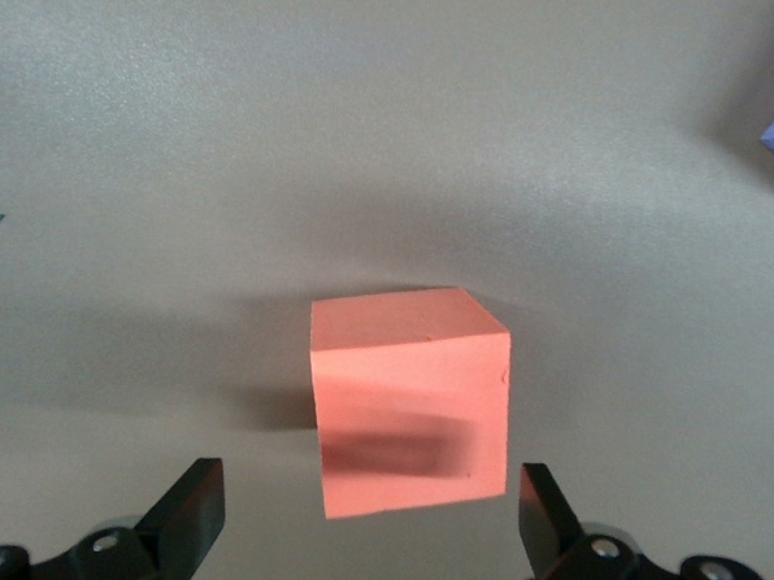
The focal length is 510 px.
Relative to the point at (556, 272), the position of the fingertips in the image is lower.
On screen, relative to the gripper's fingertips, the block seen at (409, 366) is higher.
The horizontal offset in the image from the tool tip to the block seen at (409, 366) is 1.2 cm right.
